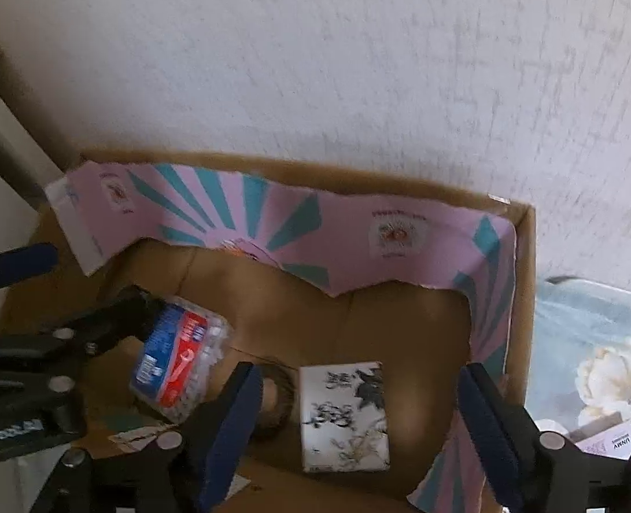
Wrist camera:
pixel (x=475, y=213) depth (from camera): 5.9 inches
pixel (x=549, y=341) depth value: 7.6 inches
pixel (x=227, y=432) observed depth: 3.2 inches
